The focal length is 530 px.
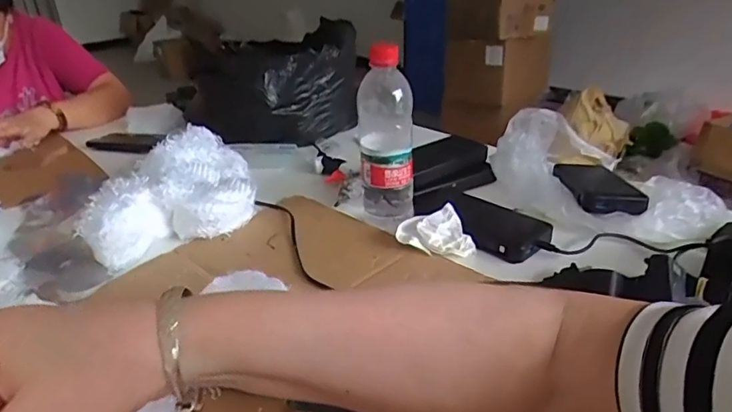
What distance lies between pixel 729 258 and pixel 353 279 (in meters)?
0.362

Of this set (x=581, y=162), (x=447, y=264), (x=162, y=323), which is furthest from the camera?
(x=581, y=162)

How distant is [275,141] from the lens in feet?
2.995

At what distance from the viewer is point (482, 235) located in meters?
0.591

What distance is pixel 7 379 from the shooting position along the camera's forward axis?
0.699 feet

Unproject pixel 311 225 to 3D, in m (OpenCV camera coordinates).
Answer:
(-0.069, 0.025, 0.655)

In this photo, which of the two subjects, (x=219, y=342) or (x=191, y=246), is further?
(x=191, y=246)

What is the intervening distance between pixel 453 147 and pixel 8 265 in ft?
1.914

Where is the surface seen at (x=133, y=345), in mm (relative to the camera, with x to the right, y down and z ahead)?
(-98, 59, 223)

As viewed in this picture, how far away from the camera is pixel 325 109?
3.058 ft

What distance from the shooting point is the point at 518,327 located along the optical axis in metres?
0.271

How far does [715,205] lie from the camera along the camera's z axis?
60.6 cm

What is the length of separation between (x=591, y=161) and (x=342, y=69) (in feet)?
1.545

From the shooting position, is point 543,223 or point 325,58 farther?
point 325,58

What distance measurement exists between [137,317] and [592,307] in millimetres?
225

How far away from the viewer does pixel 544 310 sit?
27.8 centimetres

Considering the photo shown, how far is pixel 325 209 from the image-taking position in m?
0.694

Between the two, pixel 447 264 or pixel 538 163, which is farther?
pixel 538 163

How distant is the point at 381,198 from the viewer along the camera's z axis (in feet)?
2.153

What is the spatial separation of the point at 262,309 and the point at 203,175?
0.505 meters

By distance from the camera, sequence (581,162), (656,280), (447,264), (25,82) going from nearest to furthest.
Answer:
(656,280)
(447,264)
(581,162)
(25,82)

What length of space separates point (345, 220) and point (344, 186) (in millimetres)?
73

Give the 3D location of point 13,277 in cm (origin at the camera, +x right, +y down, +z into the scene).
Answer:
(-38.6, 7.8, 57.6)
